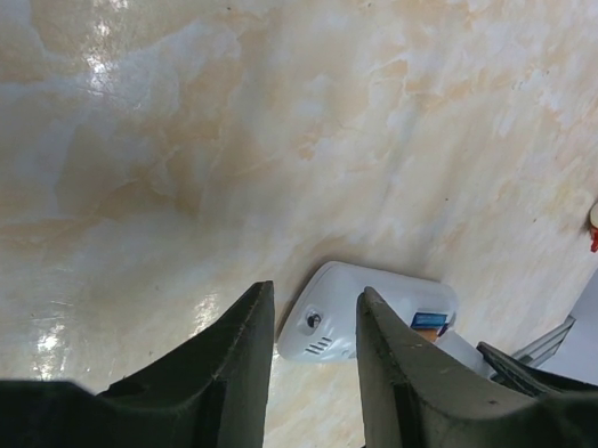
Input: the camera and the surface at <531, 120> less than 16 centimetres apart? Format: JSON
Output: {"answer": false}
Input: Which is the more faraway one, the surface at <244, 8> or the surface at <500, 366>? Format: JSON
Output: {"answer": "surface at <500, 366>"}
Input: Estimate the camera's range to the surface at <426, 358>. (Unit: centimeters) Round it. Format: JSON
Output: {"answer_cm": 9}
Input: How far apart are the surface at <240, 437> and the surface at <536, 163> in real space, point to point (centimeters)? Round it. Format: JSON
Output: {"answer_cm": 29}
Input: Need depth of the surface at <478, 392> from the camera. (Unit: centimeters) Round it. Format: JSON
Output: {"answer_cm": 7}
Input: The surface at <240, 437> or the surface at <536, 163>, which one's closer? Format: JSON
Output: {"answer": "surface at <240, 437>"}
